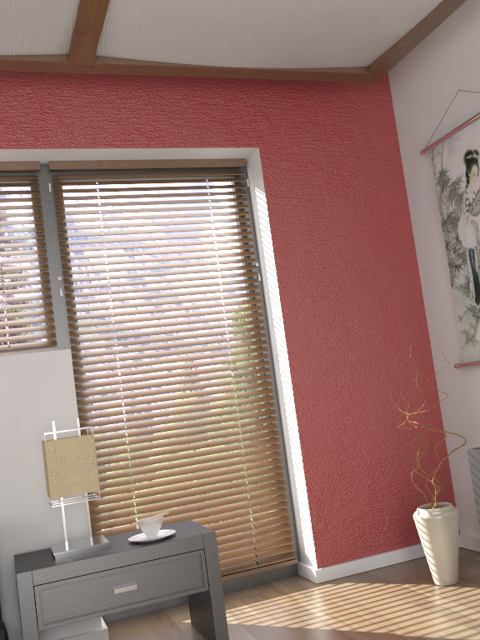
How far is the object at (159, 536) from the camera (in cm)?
280.4
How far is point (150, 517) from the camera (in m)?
2.790
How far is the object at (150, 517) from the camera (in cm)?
281.7
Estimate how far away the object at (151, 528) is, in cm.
280.7
